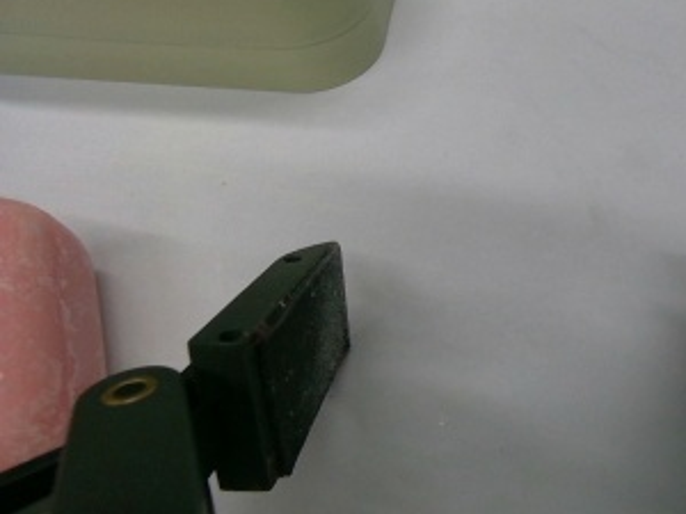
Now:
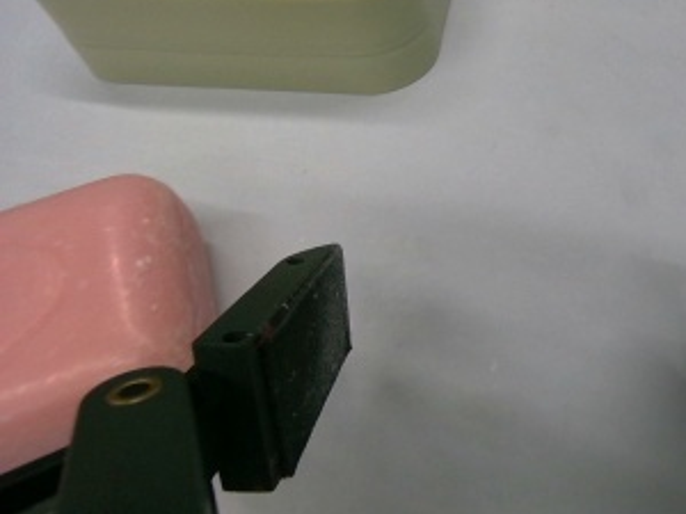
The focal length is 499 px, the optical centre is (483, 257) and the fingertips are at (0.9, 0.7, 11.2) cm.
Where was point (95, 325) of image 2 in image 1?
out of view
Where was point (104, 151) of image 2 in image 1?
out of view
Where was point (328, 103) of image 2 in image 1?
[253, 102]
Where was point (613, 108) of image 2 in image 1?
[581, 110]
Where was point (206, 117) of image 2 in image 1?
[105, 118]
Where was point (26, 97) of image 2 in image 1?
out of view
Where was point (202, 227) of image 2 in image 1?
[92, 253]
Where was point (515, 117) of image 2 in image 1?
[470, 120]
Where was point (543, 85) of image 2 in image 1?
[501, 83]
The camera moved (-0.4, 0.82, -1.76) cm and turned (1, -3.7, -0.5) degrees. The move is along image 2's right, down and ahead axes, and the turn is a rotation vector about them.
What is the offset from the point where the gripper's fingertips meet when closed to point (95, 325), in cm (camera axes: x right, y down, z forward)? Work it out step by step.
Match in image 1: out of view, so can't triangulate
Depth by eye ≈ 8.9 cm
Right of the camera = (x - centre x) × depth / focal length = (95 - 483) × 8.9 / 499 = -6.9 cm
Down from the camera = (y - centre y) × depth / focal length = (325 - 257) × 8.9 / 499 = 1.2 cm
From the fingertips = (right, down, depth) - fingertips = (-6.9, 1.2, 8.9) - (0.9, 0.7, 11.2) = (-7.8, 0.5, -2.3) cm
Between the fingers? no
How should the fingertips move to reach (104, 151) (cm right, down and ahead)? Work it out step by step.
Match in image 1: out of view, so can't triangulate
Depth by eye ≈ 14.9 cm
Right of the camera ≈ -11.5 cm
Down from the camera ≈ -3.2 cm
From the fingertips = (right, down, depth) - fingertips = (-11.5, -3.2, 14.9) - (0.9, 0.7, 11.2) = (-12.4, -3.9, 3.7) cm
Between the fingers? no
